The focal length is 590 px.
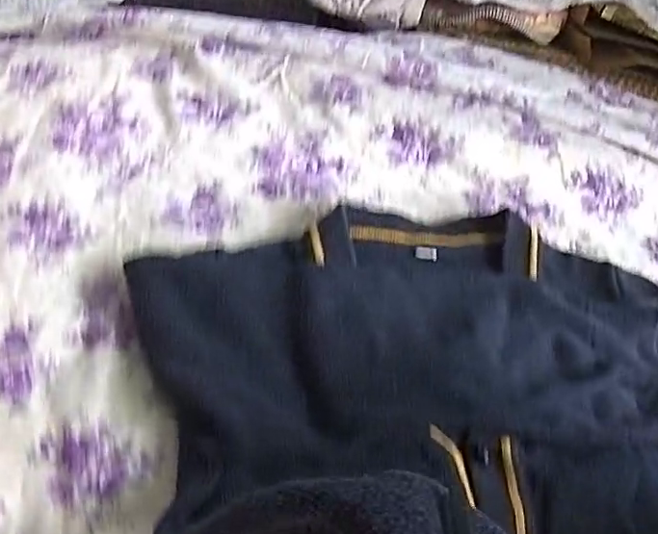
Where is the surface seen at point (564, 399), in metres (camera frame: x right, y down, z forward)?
(0.135, 0.075, 0.315)

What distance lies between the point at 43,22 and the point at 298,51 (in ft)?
0.865

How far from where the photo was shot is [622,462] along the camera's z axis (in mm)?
288

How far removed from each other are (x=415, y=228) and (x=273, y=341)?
14.1 cm

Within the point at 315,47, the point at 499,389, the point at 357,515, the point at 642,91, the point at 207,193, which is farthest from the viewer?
the point at 642,91

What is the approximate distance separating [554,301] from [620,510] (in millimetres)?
142

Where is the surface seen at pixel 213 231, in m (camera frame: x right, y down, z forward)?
(-0.076, -0.025, 0.386)

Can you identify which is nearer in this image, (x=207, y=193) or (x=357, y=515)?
(x=357, y=515)

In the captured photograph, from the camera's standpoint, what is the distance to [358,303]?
1.132 feet

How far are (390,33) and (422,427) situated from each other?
42.6 centimetres

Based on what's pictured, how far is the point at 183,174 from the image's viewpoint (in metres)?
0.414

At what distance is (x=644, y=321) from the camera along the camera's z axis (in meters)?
0.362

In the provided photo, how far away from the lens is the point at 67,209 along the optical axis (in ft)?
1.217

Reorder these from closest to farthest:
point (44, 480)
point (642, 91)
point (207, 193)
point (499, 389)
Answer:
point (44, 480) → point (499, 389) → point (207, 193) → point (642, 91)

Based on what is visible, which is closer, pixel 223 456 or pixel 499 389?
pixel 223 456

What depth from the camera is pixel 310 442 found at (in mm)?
282

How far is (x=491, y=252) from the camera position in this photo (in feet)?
1.318

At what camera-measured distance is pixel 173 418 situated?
0.291 metres

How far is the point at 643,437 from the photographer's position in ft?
0.985

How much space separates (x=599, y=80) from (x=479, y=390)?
0.430 meters

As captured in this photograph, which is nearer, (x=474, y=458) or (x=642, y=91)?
(x=474, y=458)

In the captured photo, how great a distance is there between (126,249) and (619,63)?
1.800 ft

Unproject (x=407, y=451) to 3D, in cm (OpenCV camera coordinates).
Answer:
(3.8, 9.2, 28.4)
